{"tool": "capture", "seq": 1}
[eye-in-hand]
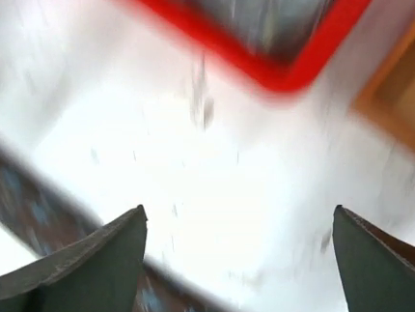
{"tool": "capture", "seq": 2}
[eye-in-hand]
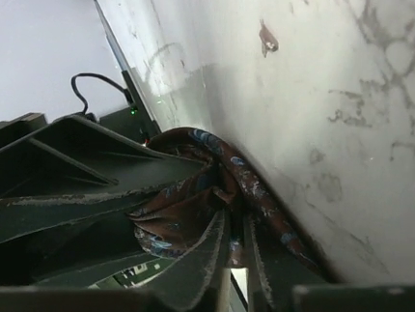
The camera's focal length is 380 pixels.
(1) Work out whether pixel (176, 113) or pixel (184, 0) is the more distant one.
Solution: pixel (176, 113)
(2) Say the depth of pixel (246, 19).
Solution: 3.5 in
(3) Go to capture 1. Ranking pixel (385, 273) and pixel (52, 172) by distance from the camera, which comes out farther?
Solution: pixel (52, 172)
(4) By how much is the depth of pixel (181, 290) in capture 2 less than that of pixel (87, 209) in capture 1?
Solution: 9.1 in
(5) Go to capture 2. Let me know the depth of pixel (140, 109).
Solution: 23.1 in
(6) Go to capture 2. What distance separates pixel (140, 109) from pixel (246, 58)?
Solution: 19.8 in
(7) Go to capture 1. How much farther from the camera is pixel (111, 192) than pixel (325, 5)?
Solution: 2.9 in
